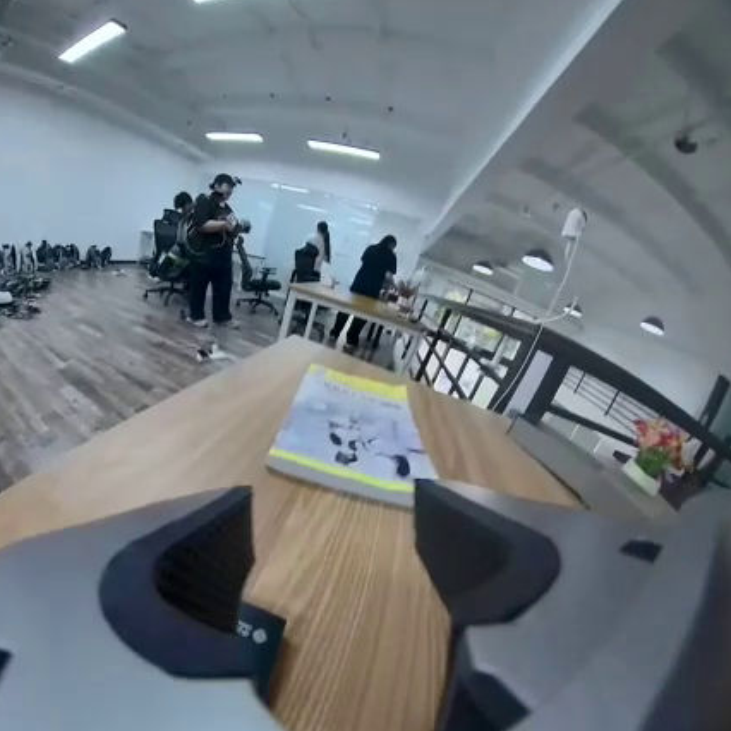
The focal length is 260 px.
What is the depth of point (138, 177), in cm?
369.4
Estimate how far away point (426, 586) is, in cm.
16.3
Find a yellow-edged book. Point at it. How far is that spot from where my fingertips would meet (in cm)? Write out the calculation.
Where the fingertips would meet: at (346, 473), depth ~ 11.0 cm
Yellow-edged book: at (352, 428), depth ~ 33.0 cm
Ahead = object depth - fingertip depth = 33.0 - 11.0 = 22.0 cm
Right of the fingertips ~ 2.3 cm
Down from the fingertips ~ 4.4 cm
Straight-line distance = sqrt(ahead**2 + right**2 + down**2) = sqrt(22.0**2 + 2.3**2 + 4.4**2) = 22.6 cm
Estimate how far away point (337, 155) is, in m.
4.454
